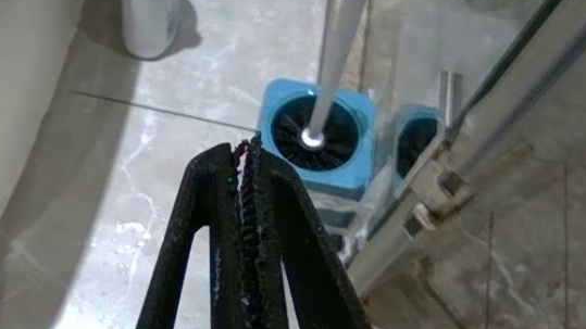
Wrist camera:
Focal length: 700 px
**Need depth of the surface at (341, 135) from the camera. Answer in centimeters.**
62.8 cm

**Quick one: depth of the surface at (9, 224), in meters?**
0.678 m

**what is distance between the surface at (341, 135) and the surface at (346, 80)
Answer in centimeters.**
16.6 cm

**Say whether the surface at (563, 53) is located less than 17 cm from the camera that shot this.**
No

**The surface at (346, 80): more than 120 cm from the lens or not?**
No

